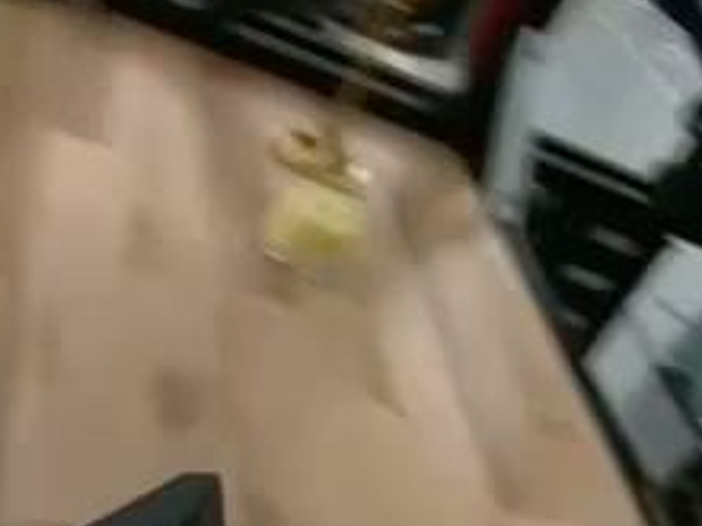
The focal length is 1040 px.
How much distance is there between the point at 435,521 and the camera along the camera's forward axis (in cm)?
46.9

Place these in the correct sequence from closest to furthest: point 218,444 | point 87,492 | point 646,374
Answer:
point 87,492 → point 218,444 → point 646,374

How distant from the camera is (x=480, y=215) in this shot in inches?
31.99

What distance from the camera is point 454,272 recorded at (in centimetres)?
70.1

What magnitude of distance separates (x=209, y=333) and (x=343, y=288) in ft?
0.398

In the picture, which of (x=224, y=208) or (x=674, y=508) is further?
(x=224, y=208)

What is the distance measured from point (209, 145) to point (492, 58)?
10.92 inches

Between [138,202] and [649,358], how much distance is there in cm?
246.6

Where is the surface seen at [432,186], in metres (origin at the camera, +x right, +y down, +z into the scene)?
(0.064, -0.058, 0.809)

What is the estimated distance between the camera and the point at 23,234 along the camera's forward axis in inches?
20.04

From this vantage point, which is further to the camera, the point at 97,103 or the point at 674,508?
the point at 97,103

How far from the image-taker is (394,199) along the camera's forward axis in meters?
0.756

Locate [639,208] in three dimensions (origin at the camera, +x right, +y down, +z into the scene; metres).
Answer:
(0.260, -0.048, 0.922)

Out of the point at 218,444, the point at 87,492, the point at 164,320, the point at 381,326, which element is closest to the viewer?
the point at 87,492

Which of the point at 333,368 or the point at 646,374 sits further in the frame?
the point at 646,374

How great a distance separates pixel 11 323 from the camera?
1.478 ft

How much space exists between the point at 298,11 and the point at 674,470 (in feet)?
1.534

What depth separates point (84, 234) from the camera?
0.535 m

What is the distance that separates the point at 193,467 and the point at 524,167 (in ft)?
1.741

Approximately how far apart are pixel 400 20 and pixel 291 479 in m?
0.498

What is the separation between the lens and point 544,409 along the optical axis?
60.1 cm

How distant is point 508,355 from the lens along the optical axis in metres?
0.641

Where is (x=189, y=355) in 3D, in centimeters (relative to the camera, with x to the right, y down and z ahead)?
(-7.4, 4.4, 48.9)
